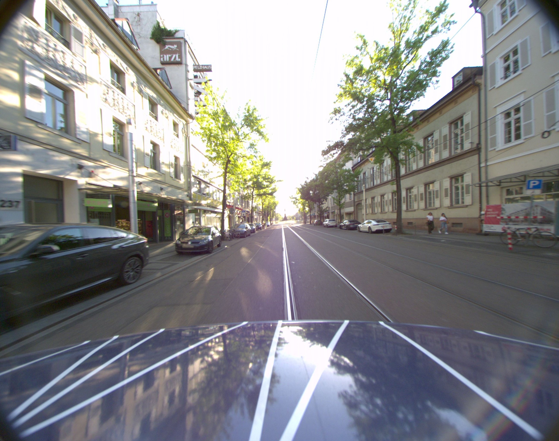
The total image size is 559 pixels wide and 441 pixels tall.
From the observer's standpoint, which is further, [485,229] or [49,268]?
[485,229]

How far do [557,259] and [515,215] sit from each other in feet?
19.6

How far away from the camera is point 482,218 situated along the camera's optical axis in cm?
1360

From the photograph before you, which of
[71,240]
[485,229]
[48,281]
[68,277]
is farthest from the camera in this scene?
[485,229]

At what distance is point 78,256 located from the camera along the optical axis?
161 inches

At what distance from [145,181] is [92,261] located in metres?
10.2

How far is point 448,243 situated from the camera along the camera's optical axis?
38.3ft

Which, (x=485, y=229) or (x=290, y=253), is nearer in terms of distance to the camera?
(x=290, y=253)

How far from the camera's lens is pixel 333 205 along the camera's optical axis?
177 feet

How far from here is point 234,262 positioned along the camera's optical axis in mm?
8242

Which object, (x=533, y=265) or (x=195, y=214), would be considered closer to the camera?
(x=533, y=265)

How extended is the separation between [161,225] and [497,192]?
949 inches

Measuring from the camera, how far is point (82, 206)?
8675 mm

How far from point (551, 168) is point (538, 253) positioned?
5.73 m

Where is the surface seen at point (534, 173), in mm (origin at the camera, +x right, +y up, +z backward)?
(13997, 2727, -10812)

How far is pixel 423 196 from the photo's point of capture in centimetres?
1935

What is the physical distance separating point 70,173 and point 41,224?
264 centimetres

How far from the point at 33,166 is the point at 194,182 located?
1320 centimetres

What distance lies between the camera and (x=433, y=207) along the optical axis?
1849 centimetres

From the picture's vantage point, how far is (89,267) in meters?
4.22

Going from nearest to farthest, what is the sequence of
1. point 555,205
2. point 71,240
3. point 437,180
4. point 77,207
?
point 71,240 → point 77,207 → point 555,205 → point 437,180

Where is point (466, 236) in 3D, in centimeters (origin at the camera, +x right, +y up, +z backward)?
(1309, -100, -1382)

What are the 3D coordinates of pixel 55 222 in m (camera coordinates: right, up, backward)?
(-9.78, 0.01, -8.52)
